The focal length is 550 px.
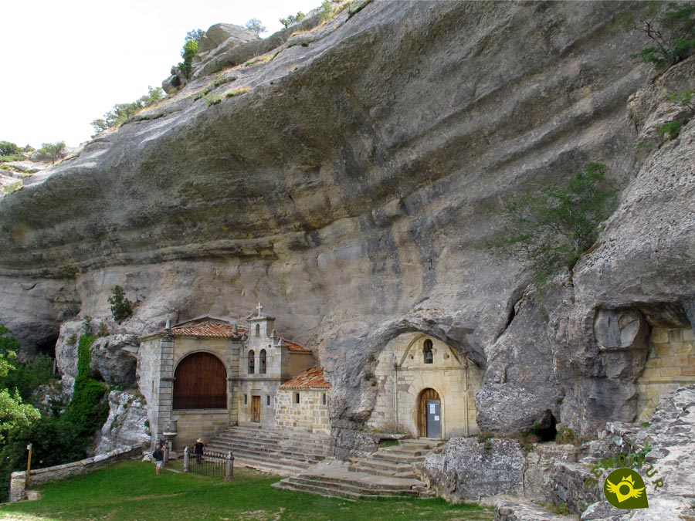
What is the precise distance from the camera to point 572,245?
1278 centimetres

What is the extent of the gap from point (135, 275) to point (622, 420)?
1067 inches

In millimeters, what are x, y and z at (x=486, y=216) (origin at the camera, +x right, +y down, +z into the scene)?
(4458, -1408, 17562)

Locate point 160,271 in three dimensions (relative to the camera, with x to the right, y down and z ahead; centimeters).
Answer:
(-1045, 60, 3064)

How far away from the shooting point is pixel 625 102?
1437 cm

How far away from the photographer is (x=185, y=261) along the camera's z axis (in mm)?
30000

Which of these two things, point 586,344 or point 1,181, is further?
point 1,181

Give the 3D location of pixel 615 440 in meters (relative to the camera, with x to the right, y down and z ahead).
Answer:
(4.26, 2.87, 8.75)

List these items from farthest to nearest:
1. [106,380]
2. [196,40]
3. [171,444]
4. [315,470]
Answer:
[196,40], [106,380], [171,444], [315,470]

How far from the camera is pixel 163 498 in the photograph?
16281mm

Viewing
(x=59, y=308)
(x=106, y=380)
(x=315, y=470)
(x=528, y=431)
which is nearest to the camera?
(x=528, y=431)

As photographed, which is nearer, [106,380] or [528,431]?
[528,431]

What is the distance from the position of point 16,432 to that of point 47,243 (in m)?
14.8

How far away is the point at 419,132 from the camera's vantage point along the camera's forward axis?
61.4ft

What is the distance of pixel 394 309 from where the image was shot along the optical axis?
2086 centimetres

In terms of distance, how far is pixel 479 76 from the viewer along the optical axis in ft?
55.5

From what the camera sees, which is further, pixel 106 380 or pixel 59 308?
pixel 59 308

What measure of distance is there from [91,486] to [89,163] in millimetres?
16592

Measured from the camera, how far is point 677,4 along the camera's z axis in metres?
12.8

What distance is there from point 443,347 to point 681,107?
32.5 feet

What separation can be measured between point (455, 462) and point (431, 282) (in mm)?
7174

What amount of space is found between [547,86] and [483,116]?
2.18 meters

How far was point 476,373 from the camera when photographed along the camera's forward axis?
56.9 ft
